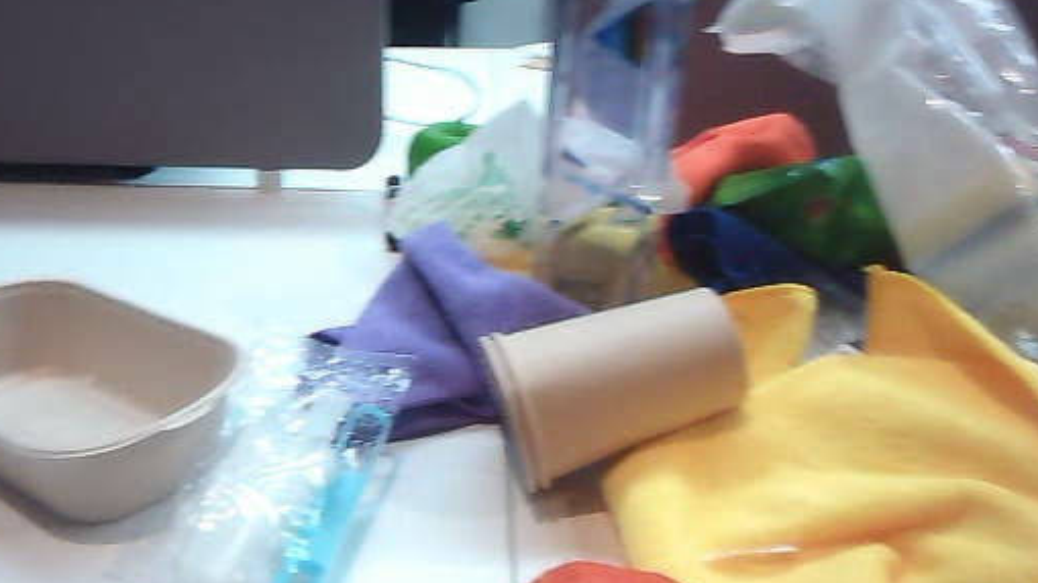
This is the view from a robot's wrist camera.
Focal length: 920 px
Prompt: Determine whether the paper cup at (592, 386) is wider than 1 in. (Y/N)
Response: Y.

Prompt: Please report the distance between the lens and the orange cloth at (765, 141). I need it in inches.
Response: Around 22.6 in.

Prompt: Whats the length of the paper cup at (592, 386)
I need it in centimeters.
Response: Around 10.1 cm.

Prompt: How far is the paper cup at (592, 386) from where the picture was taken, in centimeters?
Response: Around 37.1 cm.

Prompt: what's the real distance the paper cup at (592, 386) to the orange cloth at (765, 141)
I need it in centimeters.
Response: Around 28.5 cm.

